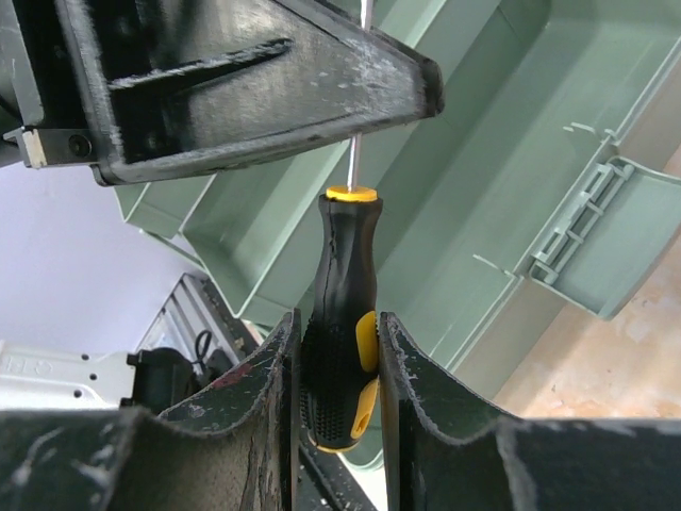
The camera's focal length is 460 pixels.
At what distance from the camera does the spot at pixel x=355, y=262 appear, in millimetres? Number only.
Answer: 131
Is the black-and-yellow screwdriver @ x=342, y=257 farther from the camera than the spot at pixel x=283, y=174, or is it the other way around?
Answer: spot at pixel x=283, y=174
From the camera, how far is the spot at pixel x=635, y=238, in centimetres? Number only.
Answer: 24.8
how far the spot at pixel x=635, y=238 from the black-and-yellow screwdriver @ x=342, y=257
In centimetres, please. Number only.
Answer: 20.2
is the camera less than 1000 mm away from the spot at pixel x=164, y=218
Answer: yes
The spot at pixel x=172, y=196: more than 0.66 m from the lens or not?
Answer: no
